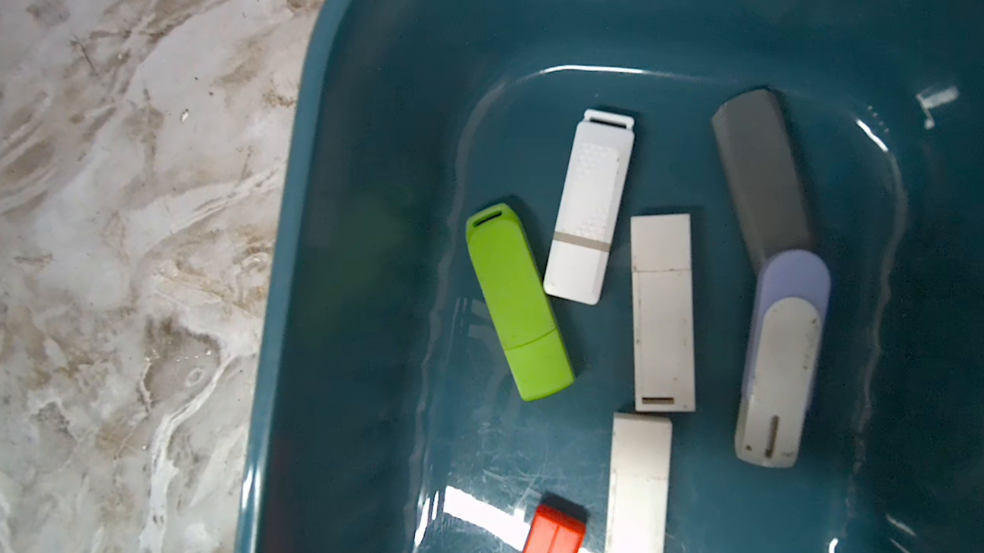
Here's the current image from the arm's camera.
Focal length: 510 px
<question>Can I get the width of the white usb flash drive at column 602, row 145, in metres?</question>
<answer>0.018 m.</answer>
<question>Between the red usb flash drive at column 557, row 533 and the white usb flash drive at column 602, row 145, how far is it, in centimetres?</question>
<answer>11.4 cm.</answer>
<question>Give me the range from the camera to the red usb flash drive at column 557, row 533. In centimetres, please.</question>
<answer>16.1 cm.</answer>
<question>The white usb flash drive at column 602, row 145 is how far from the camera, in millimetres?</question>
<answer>156 mm.</answer>
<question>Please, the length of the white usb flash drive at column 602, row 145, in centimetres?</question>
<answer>5.5 cm.</answer>
